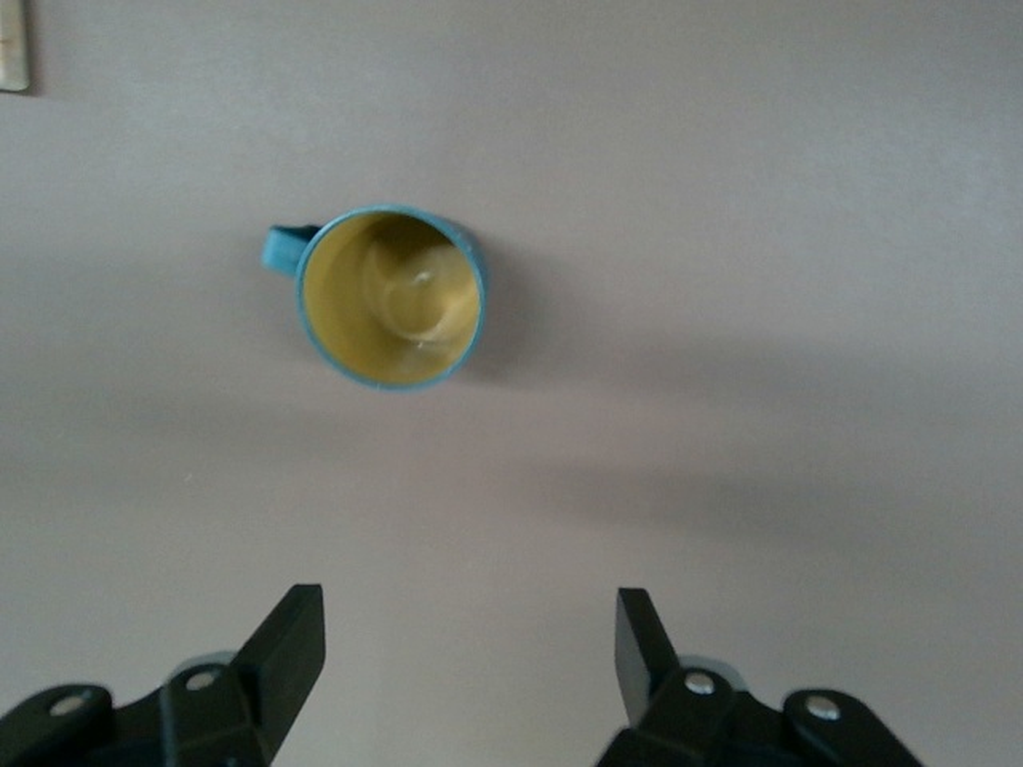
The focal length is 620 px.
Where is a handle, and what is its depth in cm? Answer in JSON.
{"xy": [285, 243], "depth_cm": 28.2}
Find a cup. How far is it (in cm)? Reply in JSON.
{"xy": [392, 275], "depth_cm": 36.4}
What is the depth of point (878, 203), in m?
0.35
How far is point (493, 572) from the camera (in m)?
0.42
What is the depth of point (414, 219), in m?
0.35
